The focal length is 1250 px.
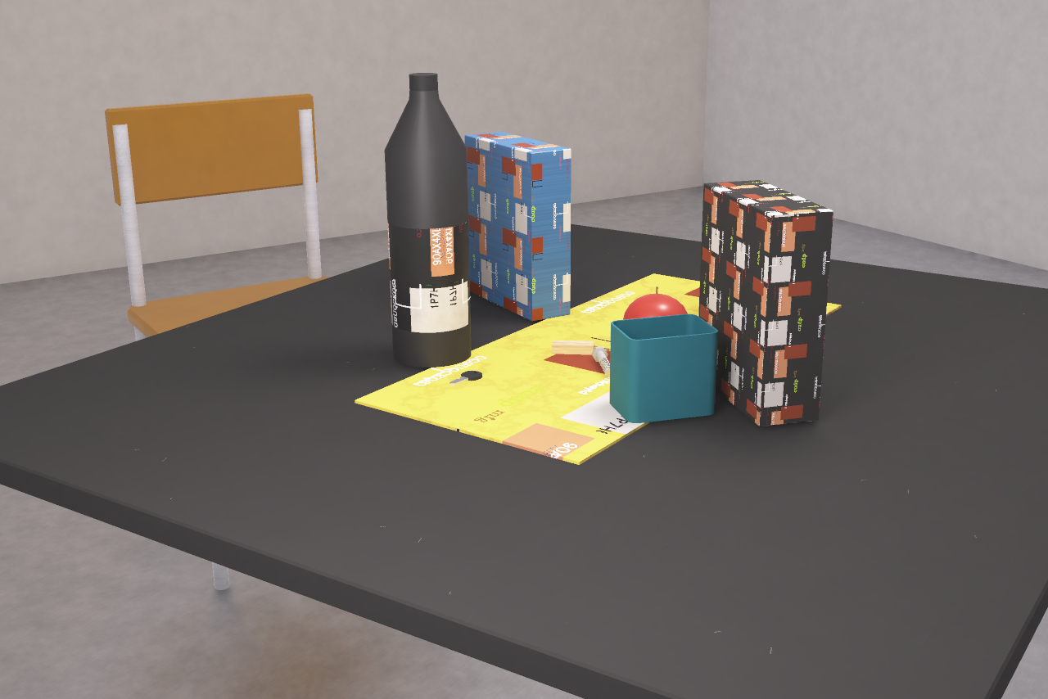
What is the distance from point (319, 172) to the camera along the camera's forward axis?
4.945m

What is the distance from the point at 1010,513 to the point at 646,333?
39.0cm

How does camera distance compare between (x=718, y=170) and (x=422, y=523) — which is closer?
(x=422, y=523)

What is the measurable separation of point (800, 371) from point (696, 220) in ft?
13.699

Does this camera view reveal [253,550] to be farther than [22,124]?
No

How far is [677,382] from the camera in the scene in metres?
1.205

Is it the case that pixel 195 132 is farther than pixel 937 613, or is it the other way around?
pixel 195 132

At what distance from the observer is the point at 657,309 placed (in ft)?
4.460

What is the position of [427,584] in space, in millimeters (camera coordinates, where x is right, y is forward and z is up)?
(-71, 918, -173)

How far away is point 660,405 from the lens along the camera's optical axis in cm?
120.7

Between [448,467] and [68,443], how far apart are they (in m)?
0.368

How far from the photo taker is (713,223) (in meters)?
1.259

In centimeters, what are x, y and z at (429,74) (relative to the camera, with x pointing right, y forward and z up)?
(-9.9, 130.4, 28.7)

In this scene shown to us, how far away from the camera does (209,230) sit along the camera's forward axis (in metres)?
4.767

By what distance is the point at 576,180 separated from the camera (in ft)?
18.434

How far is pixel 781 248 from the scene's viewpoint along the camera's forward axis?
1.143 meters

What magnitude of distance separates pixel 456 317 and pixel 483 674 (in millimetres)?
906

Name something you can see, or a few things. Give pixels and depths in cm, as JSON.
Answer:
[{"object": "bin", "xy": [662, 367], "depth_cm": 119.6}]
